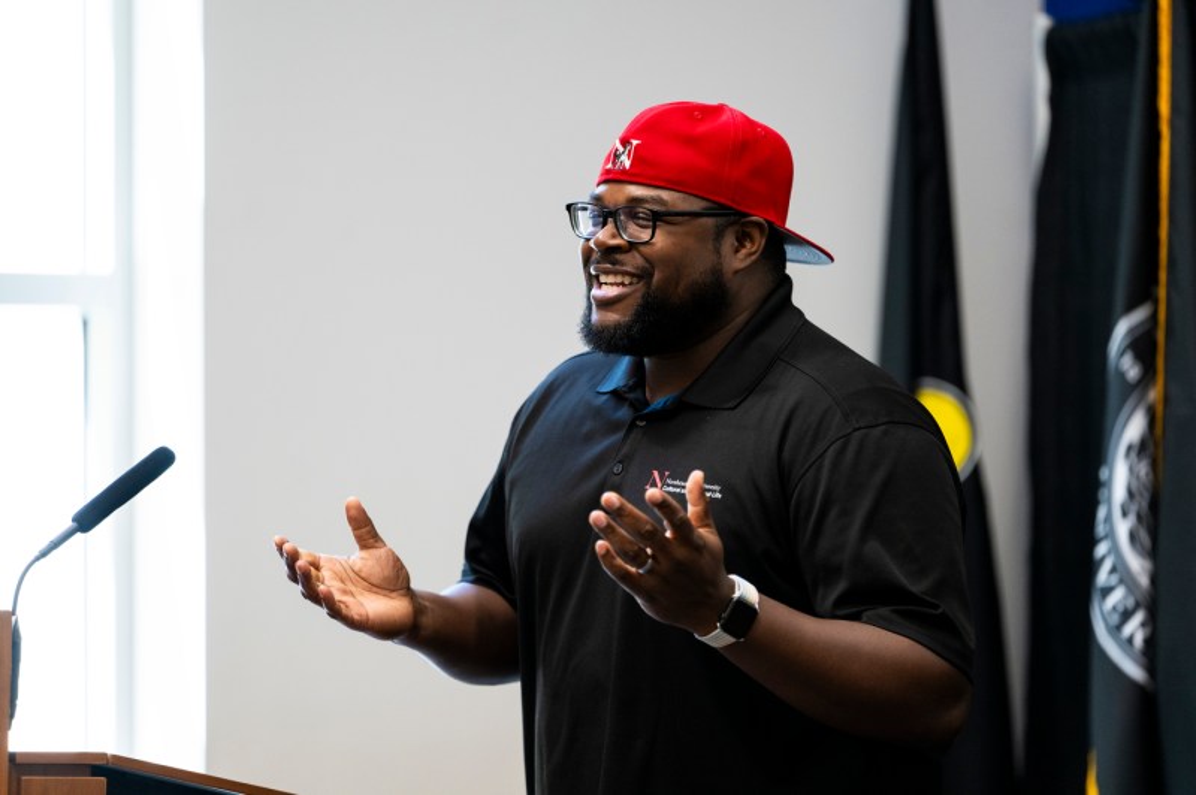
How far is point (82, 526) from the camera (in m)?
3.504
